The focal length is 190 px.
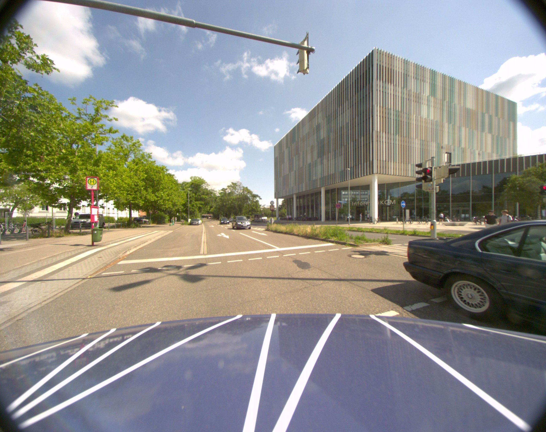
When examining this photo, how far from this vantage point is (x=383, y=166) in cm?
3108

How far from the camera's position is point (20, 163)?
6.89 meters

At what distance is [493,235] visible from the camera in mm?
2553

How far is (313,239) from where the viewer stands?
12024mm

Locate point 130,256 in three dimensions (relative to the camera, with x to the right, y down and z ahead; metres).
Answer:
(-6.25, 1.66, 8.35)

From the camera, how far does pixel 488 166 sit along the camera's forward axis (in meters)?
31.5

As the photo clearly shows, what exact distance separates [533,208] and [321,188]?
3083cm

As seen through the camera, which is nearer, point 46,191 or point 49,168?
point 49,168

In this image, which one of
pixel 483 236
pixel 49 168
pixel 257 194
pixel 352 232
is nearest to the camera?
pixel 483 236

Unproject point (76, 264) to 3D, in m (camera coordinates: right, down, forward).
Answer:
(-6.69, 1.57, 6.50)

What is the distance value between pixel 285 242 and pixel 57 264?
974 cm

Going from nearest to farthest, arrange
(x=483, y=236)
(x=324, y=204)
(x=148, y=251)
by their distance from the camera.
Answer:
1. (x=483, y=236)
2. (x=148, y=251)
3. (x=324, y=204)

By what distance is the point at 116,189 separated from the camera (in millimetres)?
14631

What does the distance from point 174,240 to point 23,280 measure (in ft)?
29.2

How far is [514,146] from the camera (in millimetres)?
45565

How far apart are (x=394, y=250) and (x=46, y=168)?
17567 millimetres

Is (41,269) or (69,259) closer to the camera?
(41,269)

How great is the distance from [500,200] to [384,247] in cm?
2369

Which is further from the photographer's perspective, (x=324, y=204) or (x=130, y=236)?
(x=324, y=204)

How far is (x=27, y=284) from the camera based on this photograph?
4.94 meters

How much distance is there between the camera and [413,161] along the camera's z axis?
33.2 meters

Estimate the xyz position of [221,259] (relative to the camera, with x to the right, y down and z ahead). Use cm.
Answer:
(-210, 166, 763)

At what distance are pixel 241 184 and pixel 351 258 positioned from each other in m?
74.5
